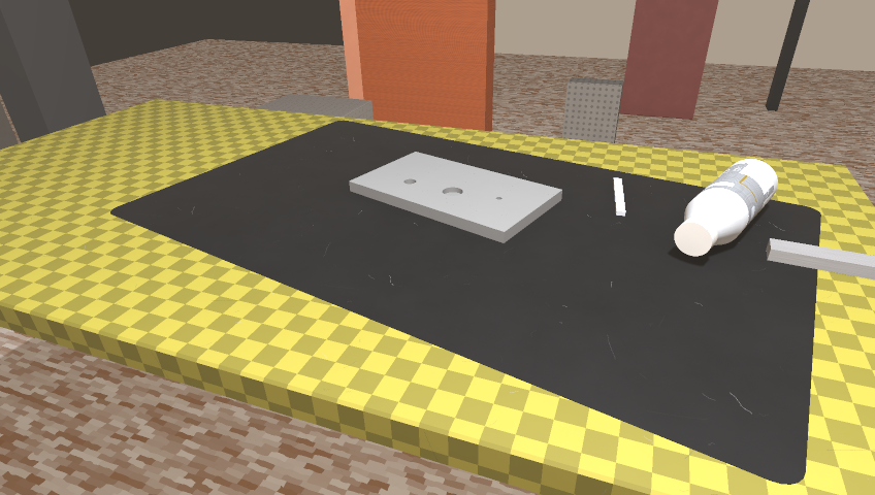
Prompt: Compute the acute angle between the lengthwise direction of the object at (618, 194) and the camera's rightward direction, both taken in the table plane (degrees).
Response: 76

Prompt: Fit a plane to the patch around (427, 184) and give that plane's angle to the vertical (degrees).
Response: 90

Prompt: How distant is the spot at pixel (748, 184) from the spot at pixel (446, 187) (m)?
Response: 0.285

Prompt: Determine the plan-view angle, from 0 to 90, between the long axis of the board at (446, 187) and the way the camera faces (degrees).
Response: 51

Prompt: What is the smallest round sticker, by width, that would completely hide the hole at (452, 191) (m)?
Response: 0.022

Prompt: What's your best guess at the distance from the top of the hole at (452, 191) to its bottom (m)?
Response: 0.006

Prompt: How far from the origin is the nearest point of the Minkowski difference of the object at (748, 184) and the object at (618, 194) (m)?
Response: 0.058

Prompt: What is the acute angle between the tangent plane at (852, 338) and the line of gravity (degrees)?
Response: 90

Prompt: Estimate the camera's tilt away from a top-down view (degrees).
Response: 60

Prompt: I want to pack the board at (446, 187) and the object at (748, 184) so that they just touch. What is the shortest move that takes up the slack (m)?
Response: 0.124

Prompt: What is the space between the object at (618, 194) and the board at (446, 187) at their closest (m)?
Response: 0.054

